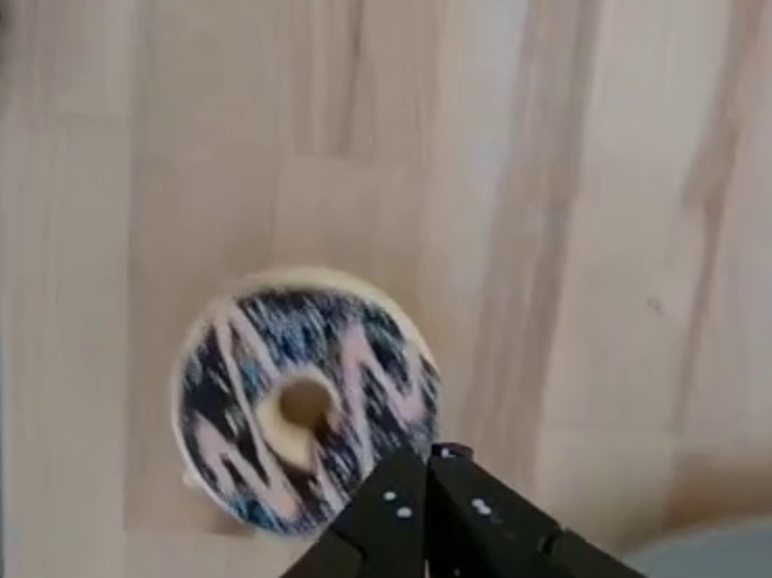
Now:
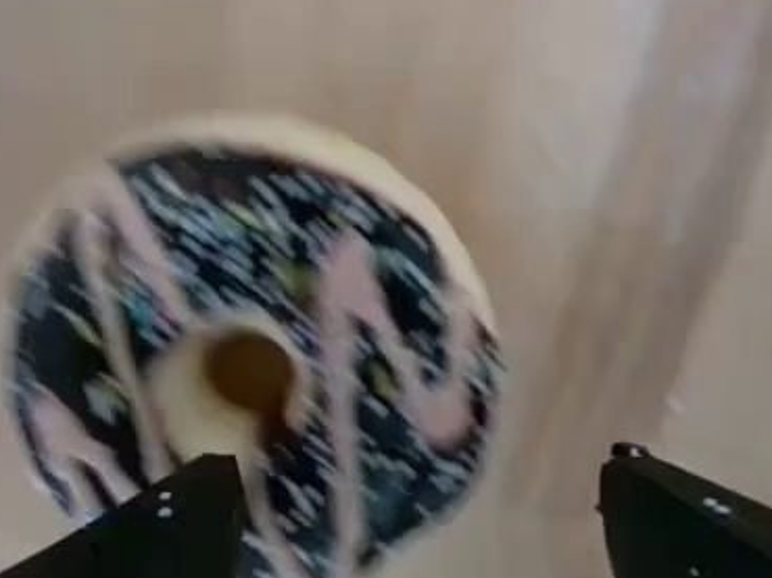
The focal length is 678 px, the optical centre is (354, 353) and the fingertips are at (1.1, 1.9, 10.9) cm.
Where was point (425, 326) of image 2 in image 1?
[396, 363]
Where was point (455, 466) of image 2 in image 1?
[420, 433]
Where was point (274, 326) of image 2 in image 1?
[319, 372]
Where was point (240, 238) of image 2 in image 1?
[300, 329]
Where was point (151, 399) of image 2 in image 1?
[257, 418]
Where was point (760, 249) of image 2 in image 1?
[574, 304]
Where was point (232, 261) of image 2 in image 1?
[296, 340]
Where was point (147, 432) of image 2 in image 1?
[256, 436]
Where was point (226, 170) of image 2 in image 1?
[290, 296]
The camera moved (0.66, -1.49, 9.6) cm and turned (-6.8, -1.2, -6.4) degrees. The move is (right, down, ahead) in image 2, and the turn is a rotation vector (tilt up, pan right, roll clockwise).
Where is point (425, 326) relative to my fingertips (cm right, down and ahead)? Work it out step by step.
Same point in image 1: (396, 363)
Lens distortion: small
With the camera's turn undone = (396, 363) rotated by (6.8, 1.2, 6.4) degrees = (414, 288)
Disparity in y = 288 − 326 = -38 px
Pixels from centre = 288 − 353 = -65 px
Depth = (focal length × move down − pixels from centre × move ahead) ÷ disparity = (678 × (-1.49) − (-65) × 9.6) ÷ (-38) = (-1010.22 − (-624)) ÷ (-38) = -386.22 ÷ (-38) = 10.2 cm
Right of the camera = (x − centre x) × depth ÷ focal length = (425 − 354) × 10.2 ÷ 678 = 1.1 cm
Down from the camera = (y − centre y) × depth ÷ focal length = (326 − 353) × 10.2 ÷ 678 = -0.4 cm
From the fingertips = (right, down, depth) − fingertips = (1.1, -0.4, 10.2) − (1.1, 1.9, 10.9) = (0.0, -2.3, -0.7) cm
Between the fingers? no
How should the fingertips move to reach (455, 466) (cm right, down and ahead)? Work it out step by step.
Same point in image 1: (420, 433)
Lens distortion: small
With the camera's turn undone = (420, 433) rotated by (6.8, 1.2, 6.4) degrees = (429, 360)
Disparity in y = 360 − 466 = -106 px
Pixels from centre = 360 − 353 = 7 px
Depth = (focal length × move down − pixels from centre × move ahead) ÷ disparity = (678 × (-1.49) − 7 × 9.6) ÷ (-106) = (-1010.22 − 67.2) ÷ (-106) = -1077.42 ÷ (-106) = 10.2 cm
Right of the camera = (x − centre x) × depth ÷ focal length = (455 − 354) × 10.2 ÷ 678 = 1.5 cm
Down from the camera = (y − centre y) × depth ÷ focal length = (466 − 353) × 10.2 ÷ 678 = 1.7 cm
From the fingertips = (right, down, depth) − fingertips = (1.5, 1.7, 10.2) − (1.1, 1.9, 10.9) = (0.4, -0.2, -0.7) cm
Between the fingers? yes
